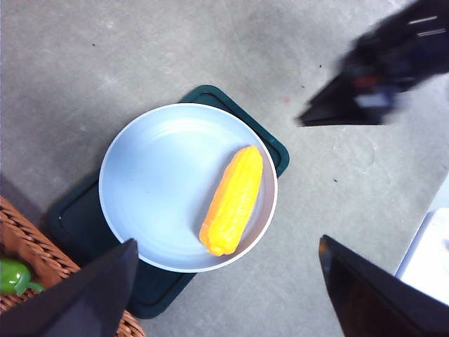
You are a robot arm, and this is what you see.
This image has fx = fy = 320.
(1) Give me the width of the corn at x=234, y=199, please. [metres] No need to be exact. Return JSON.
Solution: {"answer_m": 0.05}
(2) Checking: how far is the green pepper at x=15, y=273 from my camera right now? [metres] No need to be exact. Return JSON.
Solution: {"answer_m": 0.28}
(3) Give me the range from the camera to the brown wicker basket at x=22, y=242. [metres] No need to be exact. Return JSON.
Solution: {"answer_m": 0.29}
